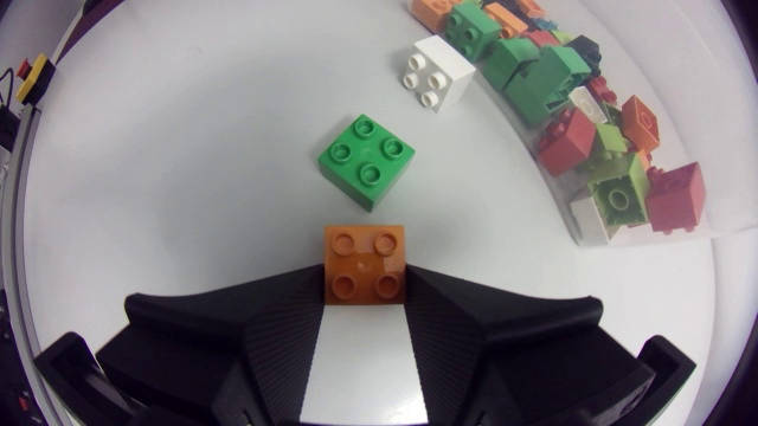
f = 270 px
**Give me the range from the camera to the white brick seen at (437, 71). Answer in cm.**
12.4 centimetres

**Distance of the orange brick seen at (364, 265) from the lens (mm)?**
94 millimetres

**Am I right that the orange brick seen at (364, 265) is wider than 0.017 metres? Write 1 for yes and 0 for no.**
1

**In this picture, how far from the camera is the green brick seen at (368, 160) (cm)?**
11.6 centimetres

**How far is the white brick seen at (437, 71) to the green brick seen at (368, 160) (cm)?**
6.0 centimetres

